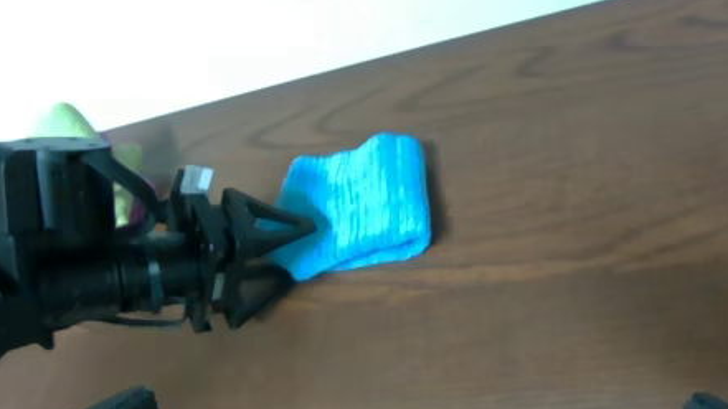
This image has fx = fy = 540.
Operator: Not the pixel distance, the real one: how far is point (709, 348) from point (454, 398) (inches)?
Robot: 6.8 inches
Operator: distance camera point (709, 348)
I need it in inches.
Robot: 12.6 inches
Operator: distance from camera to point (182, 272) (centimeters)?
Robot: 40.3 centimeters
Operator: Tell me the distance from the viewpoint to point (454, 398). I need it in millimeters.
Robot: 370 millimeters
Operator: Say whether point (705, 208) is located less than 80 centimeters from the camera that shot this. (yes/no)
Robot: yes
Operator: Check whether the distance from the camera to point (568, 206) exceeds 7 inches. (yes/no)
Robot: yes
